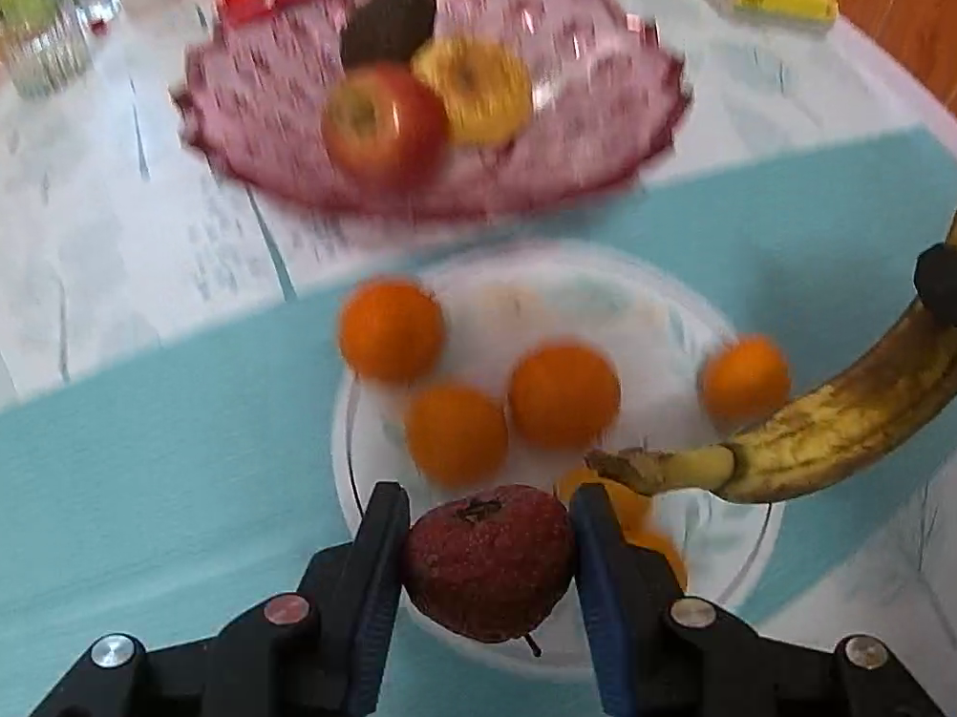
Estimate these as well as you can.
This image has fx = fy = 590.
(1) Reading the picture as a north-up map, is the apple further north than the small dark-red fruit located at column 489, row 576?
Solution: Yes.
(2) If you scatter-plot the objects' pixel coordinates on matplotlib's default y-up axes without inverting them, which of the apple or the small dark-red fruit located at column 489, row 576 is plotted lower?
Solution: The apple.
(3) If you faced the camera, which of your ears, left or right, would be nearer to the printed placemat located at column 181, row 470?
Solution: Right.
